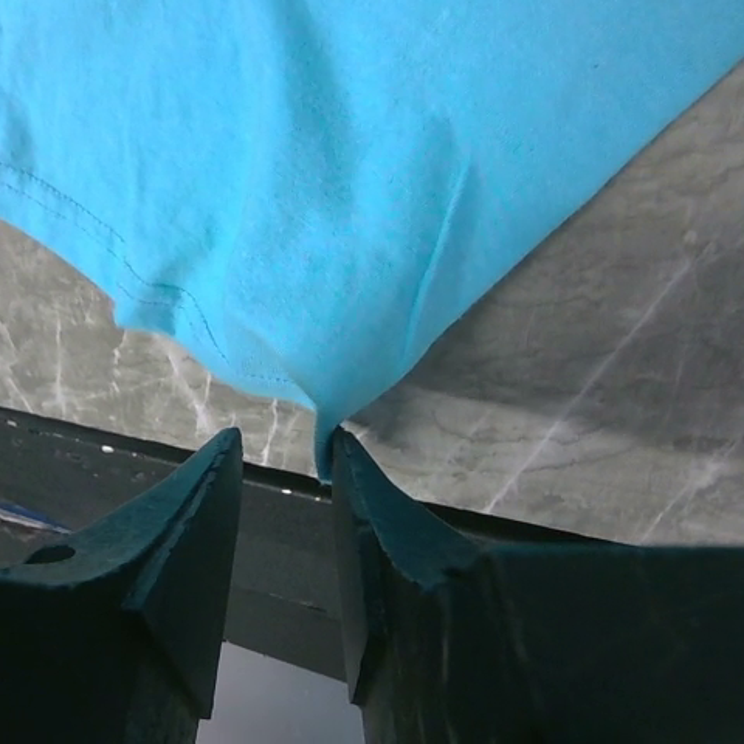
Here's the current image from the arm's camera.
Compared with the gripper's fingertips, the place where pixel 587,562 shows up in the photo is lower.
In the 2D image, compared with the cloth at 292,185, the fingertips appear lower.
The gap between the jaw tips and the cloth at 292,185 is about 6.1 centimetres.
